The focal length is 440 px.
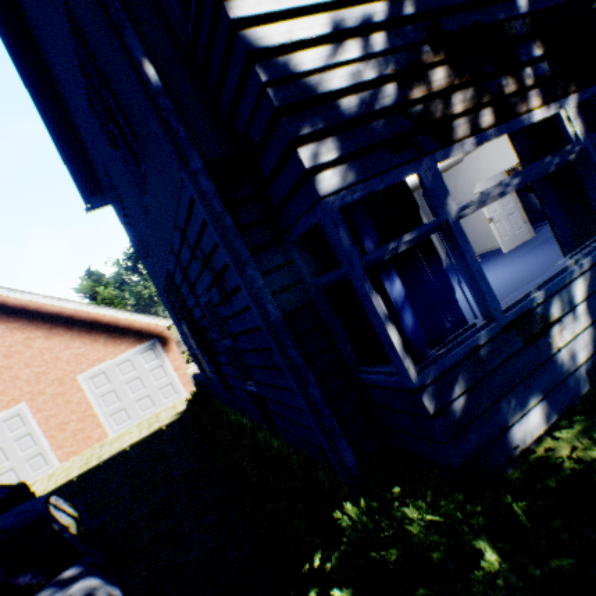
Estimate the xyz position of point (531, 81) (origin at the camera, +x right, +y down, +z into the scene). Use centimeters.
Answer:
(234, -217, 414)

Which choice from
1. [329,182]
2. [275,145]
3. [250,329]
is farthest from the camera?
[250,329]

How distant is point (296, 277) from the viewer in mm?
4391

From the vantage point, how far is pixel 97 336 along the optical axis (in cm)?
2099

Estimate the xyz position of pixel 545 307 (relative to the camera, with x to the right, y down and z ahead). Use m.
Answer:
(2.27, 0.09, 3.83)

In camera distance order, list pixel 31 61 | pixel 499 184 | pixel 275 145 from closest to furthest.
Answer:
pixel 275 145 < pixel 31 61 < pixel 499 184

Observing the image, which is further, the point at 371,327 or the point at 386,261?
the point at 371,327

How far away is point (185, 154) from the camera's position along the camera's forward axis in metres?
4.13

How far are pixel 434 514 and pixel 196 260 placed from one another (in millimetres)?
4037

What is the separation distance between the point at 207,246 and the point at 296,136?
1924mm

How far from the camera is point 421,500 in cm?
347

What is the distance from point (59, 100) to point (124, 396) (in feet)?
43.5

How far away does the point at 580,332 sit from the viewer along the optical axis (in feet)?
12.9

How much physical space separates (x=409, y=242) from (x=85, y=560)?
455cm

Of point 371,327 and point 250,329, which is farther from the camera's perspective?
point 250,329

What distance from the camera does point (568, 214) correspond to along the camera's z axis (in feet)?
15.2

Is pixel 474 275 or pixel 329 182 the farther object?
pixel 474 275

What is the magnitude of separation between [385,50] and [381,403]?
3113 millimetres

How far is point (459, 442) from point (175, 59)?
425 cm

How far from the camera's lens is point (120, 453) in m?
17.4

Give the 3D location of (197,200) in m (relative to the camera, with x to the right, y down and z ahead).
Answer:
(-0.90, -0.90, 4.23)

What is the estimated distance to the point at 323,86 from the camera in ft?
11.3

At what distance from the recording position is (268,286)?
14.1 ft
